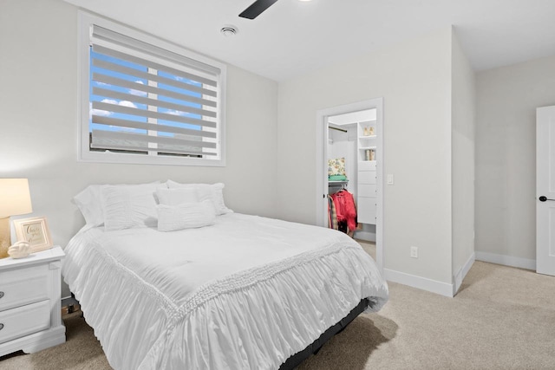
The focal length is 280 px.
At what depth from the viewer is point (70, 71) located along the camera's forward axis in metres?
2.43

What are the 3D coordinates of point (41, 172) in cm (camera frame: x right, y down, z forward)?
(-191, -10, 228)

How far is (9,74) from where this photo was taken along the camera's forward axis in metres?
2.15

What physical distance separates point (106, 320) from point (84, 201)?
1.31m

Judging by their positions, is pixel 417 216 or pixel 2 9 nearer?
pixel 2 9

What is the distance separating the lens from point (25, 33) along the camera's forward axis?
2.22 meters

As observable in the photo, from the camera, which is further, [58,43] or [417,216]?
[417,216]

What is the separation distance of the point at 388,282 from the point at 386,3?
2741mm

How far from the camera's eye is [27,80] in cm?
223

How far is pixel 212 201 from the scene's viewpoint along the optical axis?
9.44 feet

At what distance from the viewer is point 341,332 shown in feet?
6.75

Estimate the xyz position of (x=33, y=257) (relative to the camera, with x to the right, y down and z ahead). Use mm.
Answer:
(-1624, 485, 1874)

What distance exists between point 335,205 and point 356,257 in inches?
118

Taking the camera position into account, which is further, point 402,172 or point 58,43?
point 402,172

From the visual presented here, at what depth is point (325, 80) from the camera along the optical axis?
147 inches

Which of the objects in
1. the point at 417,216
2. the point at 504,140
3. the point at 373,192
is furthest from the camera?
the point at 373,192

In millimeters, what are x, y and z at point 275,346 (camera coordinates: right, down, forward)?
(-10, 718, 1254)

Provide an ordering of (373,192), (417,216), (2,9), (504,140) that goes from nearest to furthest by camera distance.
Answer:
(2,9) → (417,216) → (504,140) → (373,192)

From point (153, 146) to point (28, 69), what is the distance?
3.72 ft

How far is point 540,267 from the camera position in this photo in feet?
11.0

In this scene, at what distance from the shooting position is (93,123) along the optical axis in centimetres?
258

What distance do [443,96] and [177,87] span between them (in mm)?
2776

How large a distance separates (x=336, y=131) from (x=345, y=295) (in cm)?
411
